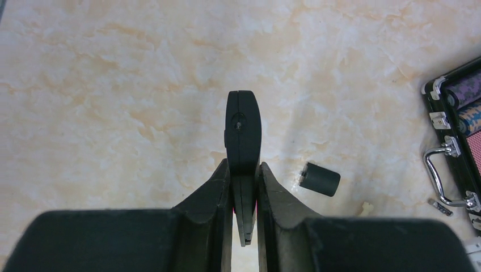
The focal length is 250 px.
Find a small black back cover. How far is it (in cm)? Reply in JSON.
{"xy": [320, 179], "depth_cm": 36.8}
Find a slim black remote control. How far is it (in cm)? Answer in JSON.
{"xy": [243, 134], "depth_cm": 9.8}
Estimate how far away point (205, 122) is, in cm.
34.9
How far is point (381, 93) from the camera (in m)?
0.38
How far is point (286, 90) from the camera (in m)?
0.36
